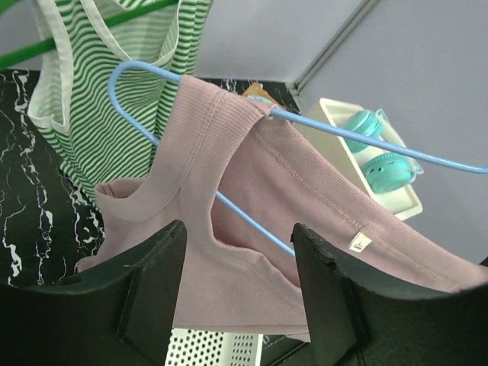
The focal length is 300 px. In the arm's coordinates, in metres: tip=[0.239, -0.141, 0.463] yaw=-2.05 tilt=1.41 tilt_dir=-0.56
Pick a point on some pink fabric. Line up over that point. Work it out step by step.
Pink fabric: at (223, 144)
Going straight down, the gripper lands at: (122, 316)
Gap right in the image ≈ -0.012 m (measured parallel to the ground, though from here the point appears right of the landing spot)
Gap up in the image ≈ 0.045 m
Image right, in the arm's axes = (cos(yaw), sin(yaw)) = (cos(-2.05), sin(-2.05)) = (-0.461, -0.887)
Image up, in the arm's axes = (-sin(yaw), cos(yaw)) = (0.887, -0.461)
Move = gap right · image right + gap up · image up = -0.012 · (-0.461, -0.887) + 0.045 · (0.887, -0.461) = (0.045, -0.010) m
Goal = tip + move = (0.239, -0.141) + (0.045, -0.010) = (0.284, -0.151) m
Length of the move = √(0.045² + (-0.010)²) = 0.046 m
Lined up to begin with (within 0.02 m)? 0.046 ≥ 0.02, so no
